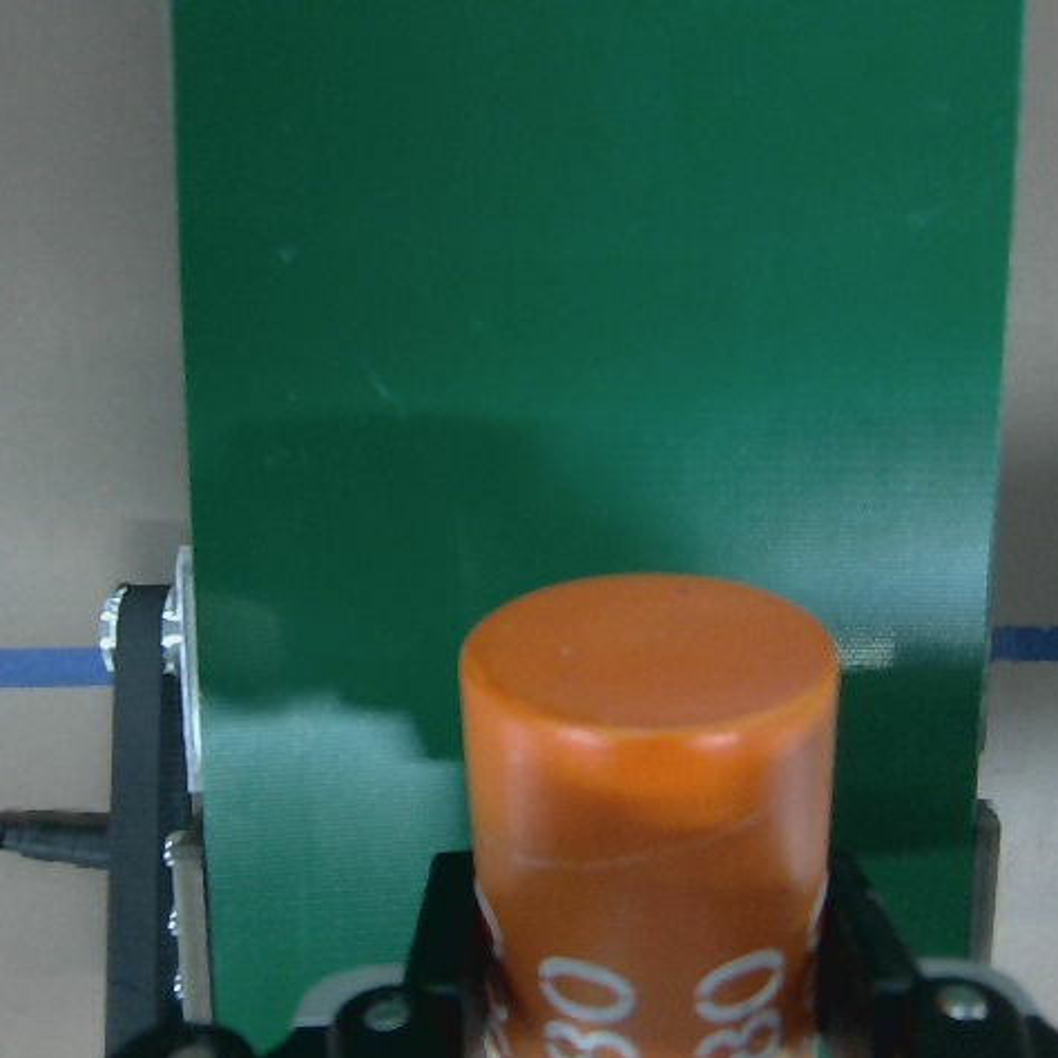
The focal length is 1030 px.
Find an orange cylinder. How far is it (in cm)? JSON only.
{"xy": [650, 715], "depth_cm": 11.2}
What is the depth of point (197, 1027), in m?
0.109
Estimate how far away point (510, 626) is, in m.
0.132
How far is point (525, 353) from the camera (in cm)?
18.4
